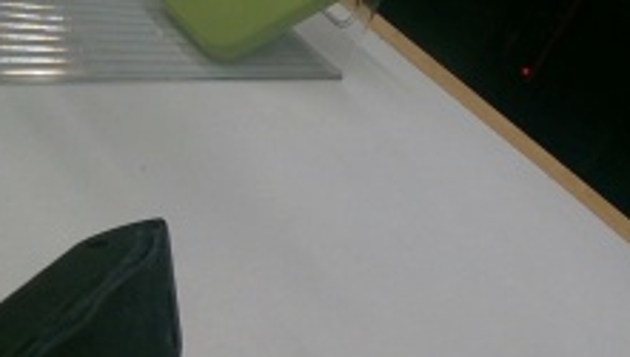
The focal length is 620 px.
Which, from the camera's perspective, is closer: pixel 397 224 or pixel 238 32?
pixel 397 224

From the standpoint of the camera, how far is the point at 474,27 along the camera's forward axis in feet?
5.07

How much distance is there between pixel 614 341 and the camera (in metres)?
0.32

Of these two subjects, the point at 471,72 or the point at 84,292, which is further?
the point at 471,72

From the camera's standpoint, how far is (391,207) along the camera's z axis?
1.125ft

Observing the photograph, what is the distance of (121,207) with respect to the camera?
0.866 feet

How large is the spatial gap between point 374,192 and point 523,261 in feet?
0.32

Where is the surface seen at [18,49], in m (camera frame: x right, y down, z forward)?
(-0.136, -0.060, 0.314)

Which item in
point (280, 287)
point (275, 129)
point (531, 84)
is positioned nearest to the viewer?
point (280, 287)

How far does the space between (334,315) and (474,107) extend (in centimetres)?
34.5

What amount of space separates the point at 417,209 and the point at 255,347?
15.2 cm

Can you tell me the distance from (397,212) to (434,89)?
20.4cm

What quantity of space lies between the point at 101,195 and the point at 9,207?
0.03 metres

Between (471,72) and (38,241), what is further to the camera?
(471,72)

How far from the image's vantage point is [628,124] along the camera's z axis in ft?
5.16

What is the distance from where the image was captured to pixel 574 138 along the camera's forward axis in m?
1.72

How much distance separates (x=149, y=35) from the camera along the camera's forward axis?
360 millimetres

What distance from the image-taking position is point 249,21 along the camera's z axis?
0.38 m

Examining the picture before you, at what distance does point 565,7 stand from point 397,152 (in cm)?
168.7

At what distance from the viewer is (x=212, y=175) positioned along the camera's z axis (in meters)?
0.30

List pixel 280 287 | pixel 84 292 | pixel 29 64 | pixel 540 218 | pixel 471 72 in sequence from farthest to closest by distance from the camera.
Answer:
pixel 471 72 → pixel 540 218 → pixel 29 64 → pixel 280 287 → pixel 84 292

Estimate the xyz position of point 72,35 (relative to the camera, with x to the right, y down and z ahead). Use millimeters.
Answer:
(-118, -70, 330)

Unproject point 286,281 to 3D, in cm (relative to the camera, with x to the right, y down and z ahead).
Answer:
(-1.1, 4.4, 26.5)
